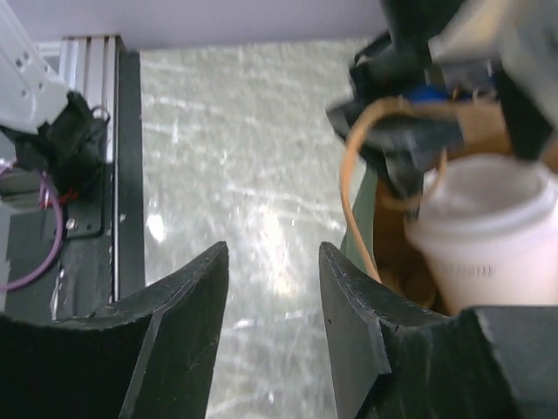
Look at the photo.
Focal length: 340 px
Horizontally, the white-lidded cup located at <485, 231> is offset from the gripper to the right.
